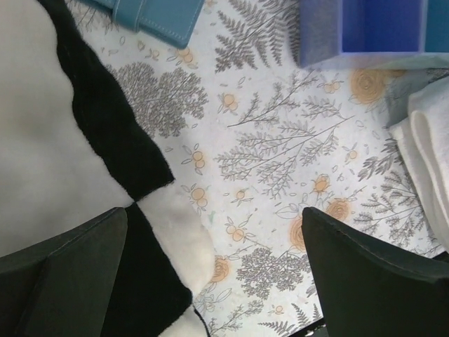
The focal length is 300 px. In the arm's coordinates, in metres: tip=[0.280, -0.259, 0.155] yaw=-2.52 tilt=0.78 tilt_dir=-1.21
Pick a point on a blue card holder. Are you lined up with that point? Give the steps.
Blue card holder: pixel (165, 17)
Spot straight below the gripper: (179, 173)
Gap right in the picture ≈ -0.013 m
Gap up in the picture ≈ 0.130 m
Picture right, in the arm's axes = (cos(yaw), sin(yaw)) = (cos(-2.52), sin(-2.52)) = (-0.813, -0.582)
Picture up, in the arm's axes = (-sin(yaw), cos(yaw)) = (0.582, -0.813)
Move = gap right × picture right + gap up × picture up = -0.013 × (-0.813, -0.582) + 0.130 × (0.582, -0.813) = (0.086, -0.098) m
Target = tip + move = (0.280, -0.259) + (0.086, -0.098) = (0.366, -0.357) m
Length of the move = √(0.086² + (-0.098)²) = 0.130 m
Lined up (within 0.02 m)? 0.130 ≥ 0.02, so no
